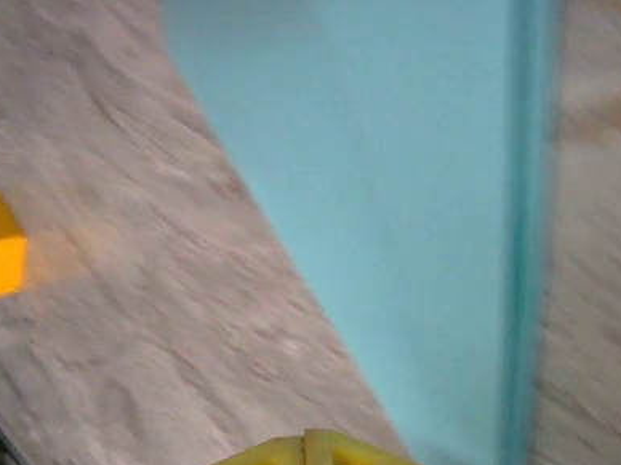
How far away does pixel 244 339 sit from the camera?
0.153m

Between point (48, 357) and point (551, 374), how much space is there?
21.9 cm

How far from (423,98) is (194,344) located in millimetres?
100

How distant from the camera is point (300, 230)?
0.131 meters

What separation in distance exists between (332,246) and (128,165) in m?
0.079

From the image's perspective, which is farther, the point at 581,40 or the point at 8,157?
the point at 8,157

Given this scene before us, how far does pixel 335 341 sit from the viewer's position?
0.130 m

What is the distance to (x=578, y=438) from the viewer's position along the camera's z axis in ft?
0.312

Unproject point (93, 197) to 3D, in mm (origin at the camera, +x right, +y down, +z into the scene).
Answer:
(-69, -11, 196)

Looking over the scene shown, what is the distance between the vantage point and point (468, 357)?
4.21 inches

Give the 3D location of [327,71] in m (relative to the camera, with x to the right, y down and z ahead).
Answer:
(0.003, -0.030, 0.116)

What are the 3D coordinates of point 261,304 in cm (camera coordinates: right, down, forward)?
(-1.1, 1.7, 14.5)

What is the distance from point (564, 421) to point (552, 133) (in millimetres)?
44

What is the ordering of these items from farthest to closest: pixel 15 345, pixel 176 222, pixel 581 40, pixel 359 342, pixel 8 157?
pixel 15 345, pixel 8 157, pixel 176 222, pixel 359 342, pixel 581 40

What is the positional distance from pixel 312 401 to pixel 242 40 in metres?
0.080

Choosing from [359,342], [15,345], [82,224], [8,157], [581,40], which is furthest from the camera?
[15,345]

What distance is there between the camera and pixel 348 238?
12.1cm

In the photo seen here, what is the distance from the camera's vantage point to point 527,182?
9.3cm

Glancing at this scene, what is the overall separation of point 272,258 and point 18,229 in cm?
15.4

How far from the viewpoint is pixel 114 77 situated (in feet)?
0.566

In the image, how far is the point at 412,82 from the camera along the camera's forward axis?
0.339 ft

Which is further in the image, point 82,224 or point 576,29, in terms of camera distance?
point 82,224

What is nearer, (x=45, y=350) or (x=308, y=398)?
(x=308, y=398)
